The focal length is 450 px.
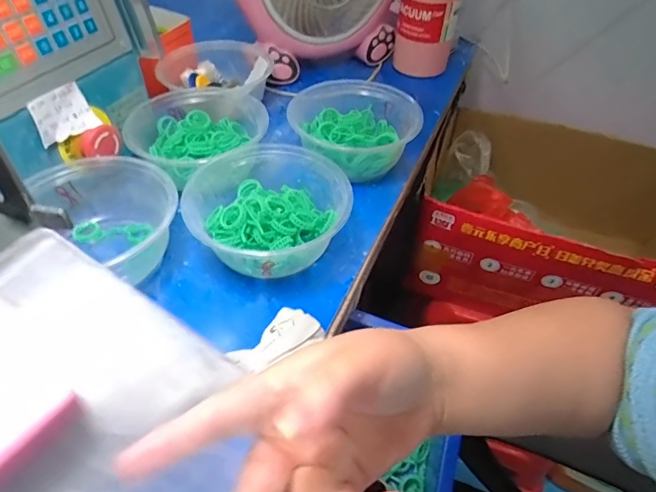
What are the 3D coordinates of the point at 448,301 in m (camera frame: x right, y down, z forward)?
(0.191, 0.089, 0.712)

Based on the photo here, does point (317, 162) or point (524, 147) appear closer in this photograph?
point (317, 162)

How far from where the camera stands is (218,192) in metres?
0.400

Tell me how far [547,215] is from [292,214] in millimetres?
818

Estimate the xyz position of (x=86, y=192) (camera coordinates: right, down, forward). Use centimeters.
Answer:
(-21.7, -4.9, 40.4)

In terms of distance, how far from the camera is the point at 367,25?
0.609 metres

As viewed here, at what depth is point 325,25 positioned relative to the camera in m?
0.597

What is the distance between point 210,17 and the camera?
752 millimetres

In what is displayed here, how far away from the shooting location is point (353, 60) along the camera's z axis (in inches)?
26.83

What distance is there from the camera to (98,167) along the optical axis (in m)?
0.402

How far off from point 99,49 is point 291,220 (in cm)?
23.1

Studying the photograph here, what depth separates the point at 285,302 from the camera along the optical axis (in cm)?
36.4

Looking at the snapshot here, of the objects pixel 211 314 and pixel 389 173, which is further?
pixel 389 173

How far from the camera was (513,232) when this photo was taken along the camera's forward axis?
0.570m

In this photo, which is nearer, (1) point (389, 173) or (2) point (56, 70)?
(2) point (56, 70)

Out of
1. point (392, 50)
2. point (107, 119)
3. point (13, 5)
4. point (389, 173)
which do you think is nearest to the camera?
point (13, 5)

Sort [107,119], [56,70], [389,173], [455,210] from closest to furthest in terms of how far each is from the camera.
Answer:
[56,70]
[107,119]
[389,173]
[455,210]

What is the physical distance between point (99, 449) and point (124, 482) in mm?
15

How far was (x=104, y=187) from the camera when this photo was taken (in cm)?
41.0

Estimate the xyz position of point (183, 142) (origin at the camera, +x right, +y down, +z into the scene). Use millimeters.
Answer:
(-144, -104, 446)

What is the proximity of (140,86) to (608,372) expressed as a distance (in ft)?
1.530

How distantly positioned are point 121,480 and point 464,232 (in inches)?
20.36

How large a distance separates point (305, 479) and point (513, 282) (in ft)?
1.685
